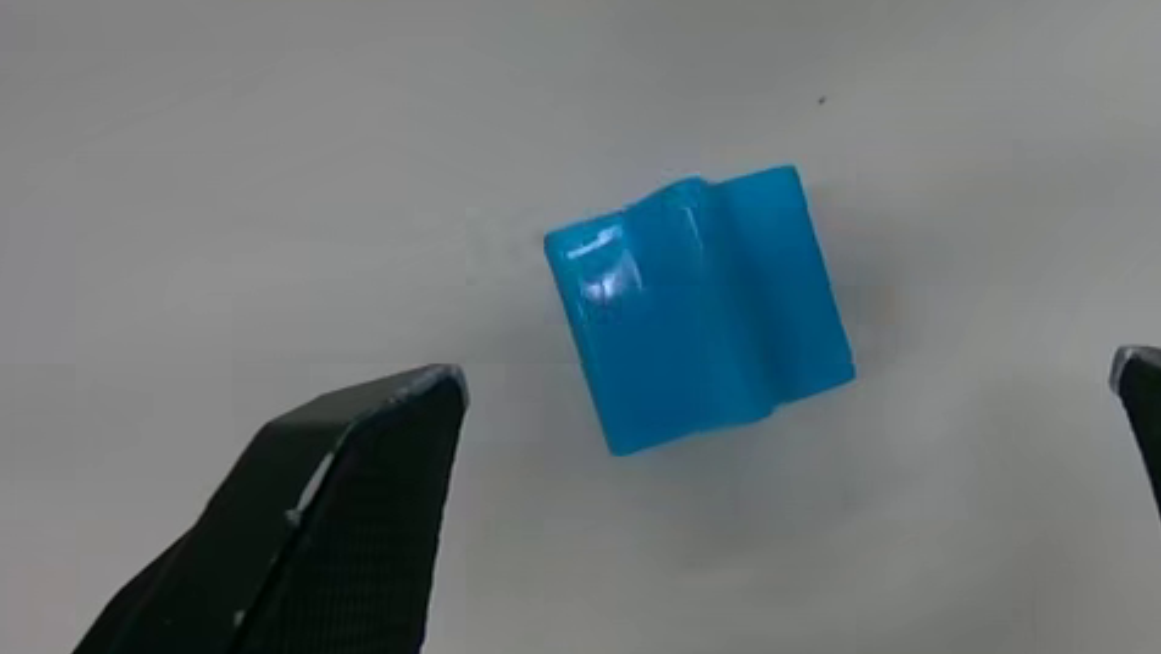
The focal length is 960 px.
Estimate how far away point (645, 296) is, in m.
0.115
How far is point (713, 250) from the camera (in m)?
0.116
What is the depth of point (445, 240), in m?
0.133
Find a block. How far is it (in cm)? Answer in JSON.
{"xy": [701, 306], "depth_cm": 11.5}
